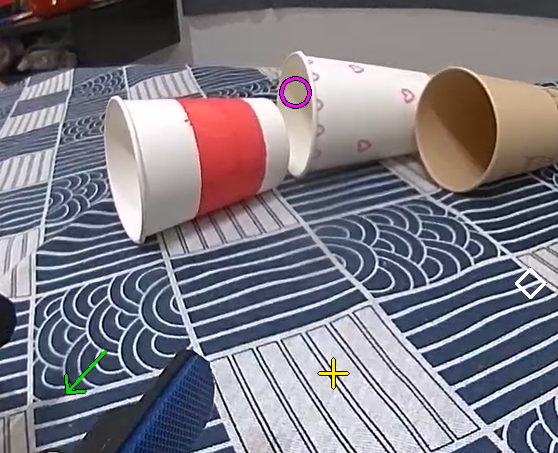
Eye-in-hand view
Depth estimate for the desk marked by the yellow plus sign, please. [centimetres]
roughly 18.5 centimetres

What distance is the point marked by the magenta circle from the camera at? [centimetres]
roughly 33.0 centimetres

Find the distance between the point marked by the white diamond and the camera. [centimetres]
roughly 21.2 centimetres

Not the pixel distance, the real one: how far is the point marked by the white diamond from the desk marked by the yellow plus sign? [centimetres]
roughly 9.9 centimetres

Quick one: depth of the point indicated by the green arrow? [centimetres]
roughly 18.8 centimetres

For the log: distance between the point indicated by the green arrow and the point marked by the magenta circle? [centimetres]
roughly 22.6 centimetres

